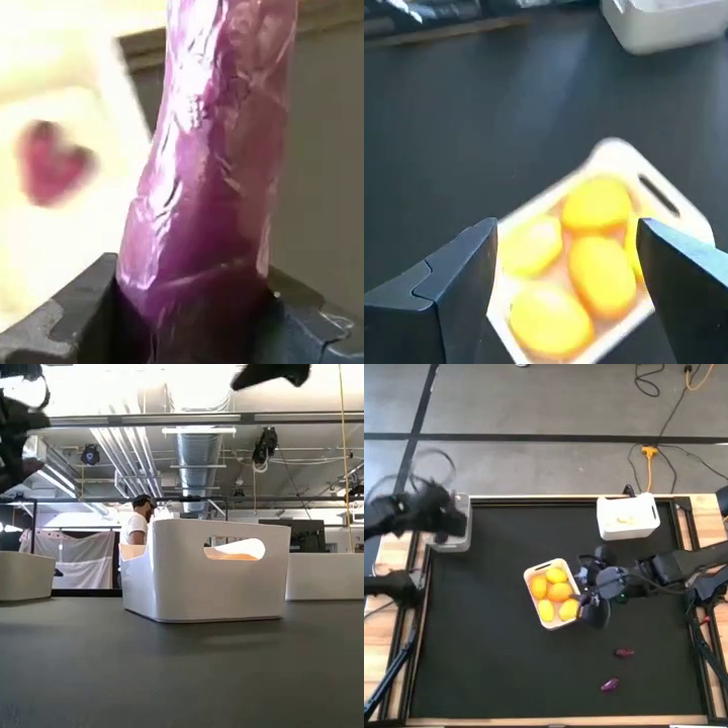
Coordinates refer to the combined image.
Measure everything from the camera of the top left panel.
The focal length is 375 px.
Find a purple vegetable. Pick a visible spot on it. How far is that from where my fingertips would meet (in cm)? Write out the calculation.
Where the fingertips would meet: pixel (176, 268), depth ≈ 11.0 cm
Purple vegetable: pixel (213, 176), depth ≈ 7.1 cm
Forward = object depth − fingertip depth = 7.1 − 11.0 = -3.9 cm
Right of the fingertips ≈ 0.4 cm
Down from the fingertips ≈ -2.4 cm
Total distance = √(forward² + right² + down²) = √((-3.9)² + 0.4² + (-2.4)²) = 4.6 cm
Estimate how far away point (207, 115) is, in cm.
6.9
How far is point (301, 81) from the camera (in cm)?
34.4
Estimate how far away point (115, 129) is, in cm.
32.2
